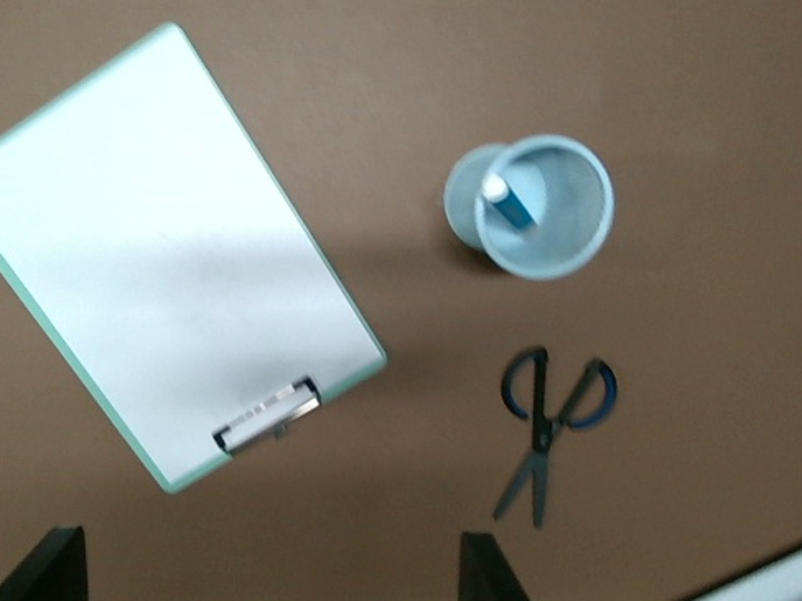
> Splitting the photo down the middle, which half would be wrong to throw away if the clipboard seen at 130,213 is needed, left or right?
Left
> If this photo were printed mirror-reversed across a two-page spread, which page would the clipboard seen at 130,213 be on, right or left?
Right
